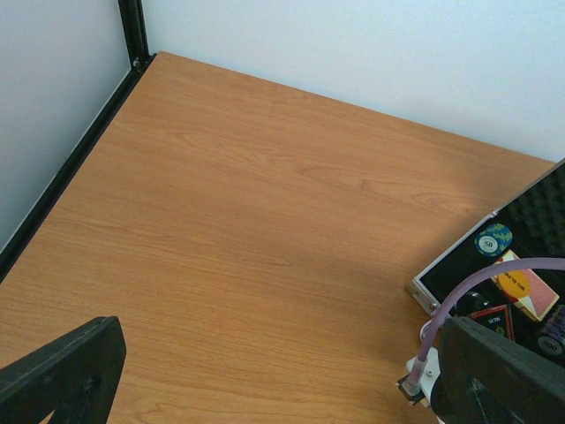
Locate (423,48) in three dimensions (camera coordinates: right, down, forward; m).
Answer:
(0.245, -0.281, 0.580)

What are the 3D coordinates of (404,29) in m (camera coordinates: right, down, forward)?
(0.207, -0.303, 0.562)

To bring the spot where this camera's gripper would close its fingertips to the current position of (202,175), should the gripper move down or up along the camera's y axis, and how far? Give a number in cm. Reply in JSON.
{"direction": "up", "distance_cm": 9.2}

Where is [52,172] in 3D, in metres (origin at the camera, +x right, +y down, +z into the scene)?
(-0.346, -0.063, 0.522)

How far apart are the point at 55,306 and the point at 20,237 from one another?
150mm

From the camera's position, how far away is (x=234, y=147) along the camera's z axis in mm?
563

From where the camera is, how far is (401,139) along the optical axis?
25.81 inches

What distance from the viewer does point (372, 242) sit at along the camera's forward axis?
20.32 inches

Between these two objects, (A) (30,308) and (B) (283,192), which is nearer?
(A) (30,308)

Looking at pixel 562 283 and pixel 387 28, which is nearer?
pixel 562 283

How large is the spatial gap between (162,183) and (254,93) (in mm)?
264

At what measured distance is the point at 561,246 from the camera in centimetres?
49.1

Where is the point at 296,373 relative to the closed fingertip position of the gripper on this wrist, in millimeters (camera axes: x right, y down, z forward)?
(19, 149, 301)

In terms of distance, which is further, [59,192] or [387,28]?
[387,28]

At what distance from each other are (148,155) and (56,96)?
14.9 cm

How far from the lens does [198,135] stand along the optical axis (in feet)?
1.841

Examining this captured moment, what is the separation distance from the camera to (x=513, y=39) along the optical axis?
1.792 ft

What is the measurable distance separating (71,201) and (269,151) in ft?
0.979

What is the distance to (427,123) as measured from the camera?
696mm

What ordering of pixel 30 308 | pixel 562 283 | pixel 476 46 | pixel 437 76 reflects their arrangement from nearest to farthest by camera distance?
pixel 30 308
pixel 562 283
pixel 476 46
pixel 437 76

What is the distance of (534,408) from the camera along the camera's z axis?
61mm

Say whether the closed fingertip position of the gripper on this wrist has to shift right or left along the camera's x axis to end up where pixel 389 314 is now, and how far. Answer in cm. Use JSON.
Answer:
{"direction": "right", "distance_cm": 14.7}

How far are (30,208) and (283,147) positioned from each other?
1.283 ft

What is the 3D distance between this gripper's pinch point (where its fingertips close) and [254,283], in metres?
0.356

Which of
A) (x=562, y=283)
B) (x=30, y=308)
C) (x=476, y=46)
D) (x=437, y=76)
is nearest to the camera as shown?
(x=30, y=308)

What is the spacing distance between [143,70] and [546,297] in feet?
2.576

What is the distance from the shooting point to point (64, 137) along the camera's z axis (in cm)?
52.8
